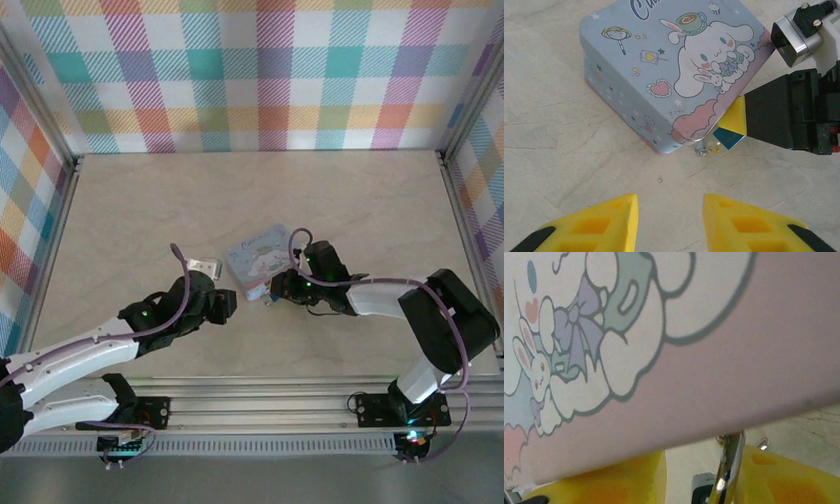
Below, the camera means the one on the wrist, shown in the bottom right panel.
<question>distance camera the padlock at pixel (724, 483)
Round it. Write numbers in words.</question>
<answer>Three inches</answer>
